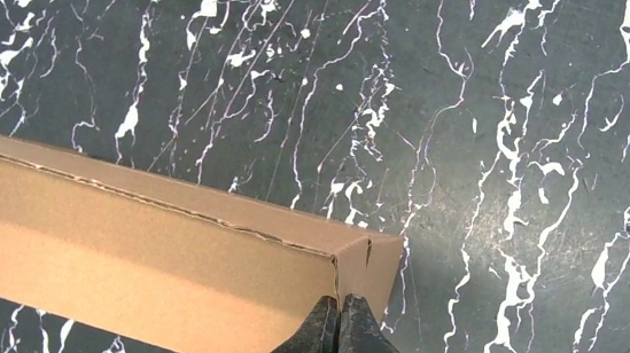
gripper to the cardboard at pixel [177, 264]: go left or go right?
Left
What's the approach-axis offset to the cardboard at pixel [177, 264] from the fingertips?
3.3 cm
